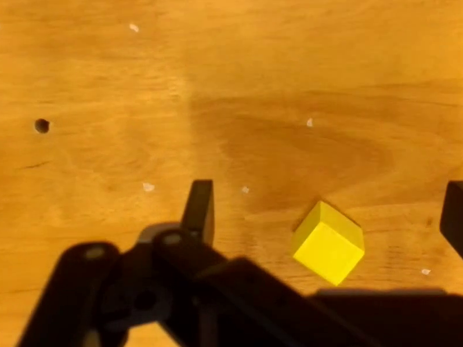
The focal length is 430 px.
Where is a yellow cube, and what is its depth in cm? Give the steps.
Location: (328, 245)
Opposite edges: (300, 222), (356, 264)
Span in the image = sqrt((356 - 300)^2 + (264 - 222)^2) = 70 px
Physical span: about 4.1 cm
Depth = focal length * physical span / span in the image = 430 * 4.1 / 70 = 25.2 cm
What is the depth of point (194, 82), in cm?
25.6
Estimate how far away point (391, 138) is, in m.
0.259
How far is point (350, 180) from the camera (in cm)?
26.6
